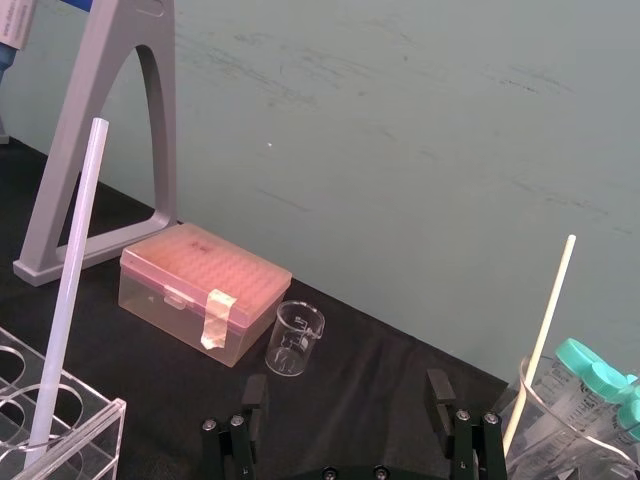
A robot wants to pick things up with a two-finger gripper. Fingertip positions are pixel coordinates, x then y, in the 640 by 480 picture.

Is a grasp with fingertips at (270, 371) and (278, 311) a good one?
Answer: No

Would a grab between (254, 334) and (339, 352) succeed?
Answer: No

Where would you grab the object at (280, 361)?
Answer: [[259, 352], [324, 345]]

